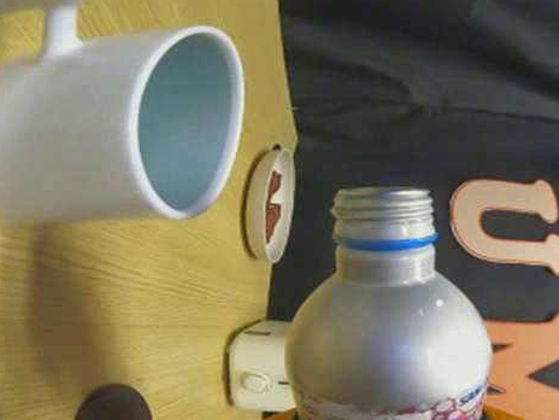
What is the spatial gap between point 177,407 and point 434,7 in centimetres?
88.2

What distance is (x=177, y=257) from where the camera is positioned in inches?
14.04

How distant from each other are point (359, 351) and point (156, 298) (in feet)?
0.848

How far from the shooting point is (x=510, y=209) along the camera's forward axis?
83.0 cm

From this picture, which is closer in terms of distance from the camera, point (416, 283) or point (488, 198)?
point (416, 283)

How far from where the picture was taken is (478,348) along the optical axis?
9.5 cm

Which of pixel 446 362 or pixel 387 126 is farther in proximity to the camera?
pixel 387 126

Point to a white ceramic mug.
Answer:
(82, 126)

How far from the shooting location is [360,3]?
2.329 feet

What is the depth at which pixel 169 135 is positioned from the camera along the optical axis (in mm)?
155

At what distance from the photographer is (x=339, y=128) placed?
3.176 ft

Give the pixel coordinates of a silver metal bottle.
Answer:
[386,355]

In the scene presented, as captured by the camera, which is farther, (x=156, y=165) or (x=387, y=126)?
(x=387, y=126)

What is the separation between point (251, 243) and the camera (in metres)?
0.558

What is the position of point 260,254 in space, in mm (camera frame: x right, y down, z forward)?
(-28, 71, 569)

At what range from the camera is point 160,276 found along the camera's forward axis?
0.324 m

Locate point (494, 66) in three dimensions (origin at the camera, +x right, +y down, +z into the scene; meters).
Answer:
(0.476, -0.420, 0.791)

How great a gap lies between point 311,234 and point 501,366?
55.2 cm

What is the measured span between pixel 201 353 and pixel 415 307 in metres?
0.368
